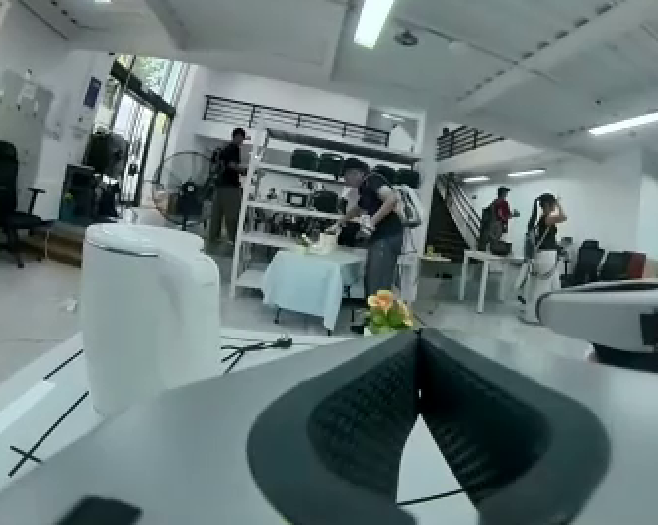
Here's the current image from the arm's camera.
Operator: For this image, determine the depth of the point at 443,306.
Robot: 11.9 ft
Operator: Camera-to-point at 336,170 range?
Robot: 10.4 ft
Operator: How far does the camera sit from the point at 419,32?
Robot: 7.0 ft
